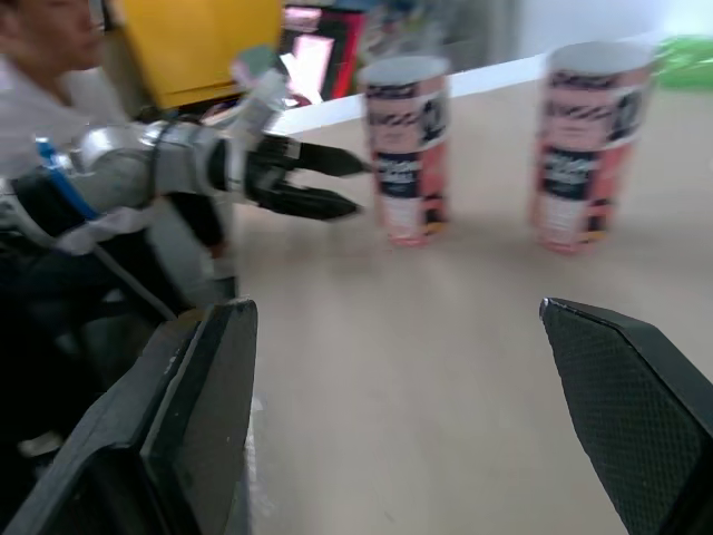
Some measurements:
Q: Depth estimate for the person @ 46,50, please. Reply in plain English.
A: The image puts the person @ 46,50 at a depth of 81.8 centimetres.
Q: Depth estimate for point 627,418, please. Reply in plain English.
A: The image puts point 627,418 at a depth of 7.1 centimetres.
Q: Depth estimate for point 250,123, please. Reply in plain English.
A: The image puts point 250,123 at a depth of 38.9 centimetres.
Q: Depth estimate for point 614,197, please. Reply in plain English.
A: The image puts point 614,197 at a depth of 33.8 centimetres.
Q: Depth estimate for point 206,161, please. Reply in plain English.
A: The image puts point 206,161 at a depth of 38.5 centimetres.
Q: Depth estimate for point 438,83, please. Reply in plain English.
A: The image puts point 438,83 at a depth of 32.4 centimetres.
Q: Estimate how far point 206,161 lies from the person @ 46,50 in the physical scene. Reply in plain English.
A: A string stretched from the person @ 46,50 to point 206,161 would measure 70.6 centimetres.
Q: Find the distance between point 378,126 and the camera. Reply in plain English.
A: Relative to the camera, point 378,126 sits at a depth of 33.7 centimetres.
